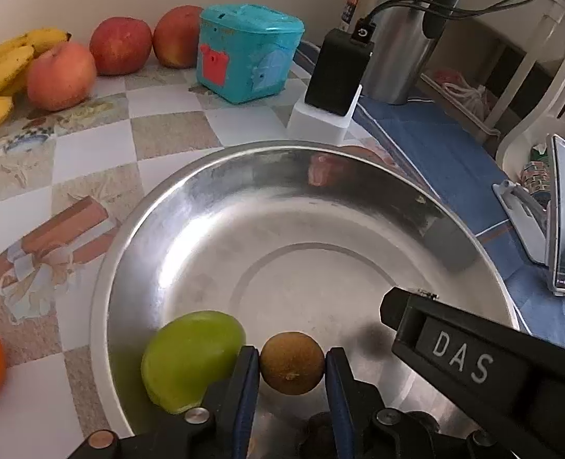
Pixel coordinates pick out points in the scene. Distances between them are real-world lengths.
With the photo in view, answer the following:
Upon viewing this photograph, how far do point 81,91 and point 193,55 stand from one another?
0.13 m

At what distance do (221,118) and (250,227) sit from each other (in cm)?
12.6

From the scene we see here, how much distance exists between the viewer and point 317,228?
209 millimetres

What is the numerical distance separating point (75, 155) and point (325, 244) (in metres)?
0.20

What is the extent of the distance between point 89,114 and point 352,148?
242 millimetres

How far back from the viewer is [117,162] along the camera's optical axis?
0.684 ft

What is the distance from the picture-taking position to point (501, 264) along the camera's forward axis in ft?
0.78

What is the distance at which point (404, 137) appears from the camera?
12.75 inches

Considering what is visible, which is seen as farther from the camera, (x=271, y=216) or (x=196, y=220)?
(x=271, y=216)

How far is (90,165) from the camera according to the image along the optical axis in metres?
0.20

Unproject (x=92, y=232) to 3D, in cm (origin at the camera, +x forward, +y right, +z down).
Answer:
(17.0, -11.5, -0.2)

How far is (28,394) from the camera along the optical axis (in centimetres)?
10.6

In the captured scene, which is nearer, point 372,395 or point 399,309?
point 372,395

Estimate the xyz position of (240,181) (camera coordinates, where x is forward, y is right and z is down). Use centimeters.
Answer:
(19.5, -2.6, -3.0)

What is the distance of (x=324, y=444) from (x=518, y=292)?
0.729ft

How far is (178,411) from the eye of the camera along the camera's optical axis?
0.10m

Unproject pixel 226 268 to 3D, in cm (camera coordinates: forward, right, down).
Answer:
(17.6, -3.1, 2.1)

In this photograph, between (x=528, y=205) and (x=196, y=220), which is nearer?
(x=196, y=220)

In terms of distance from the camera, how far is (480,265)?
18.5cm

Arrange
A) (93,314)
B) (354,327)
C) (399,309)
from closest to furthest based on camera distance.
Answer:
(93,314) → (399,309) → (354,327)

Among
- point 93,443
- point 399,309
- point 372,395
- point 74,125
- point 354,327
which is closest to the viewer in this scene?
point 93,443

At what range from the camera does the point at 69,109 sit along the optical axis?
9.58 inches

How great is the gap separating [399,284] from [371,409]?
0.13m
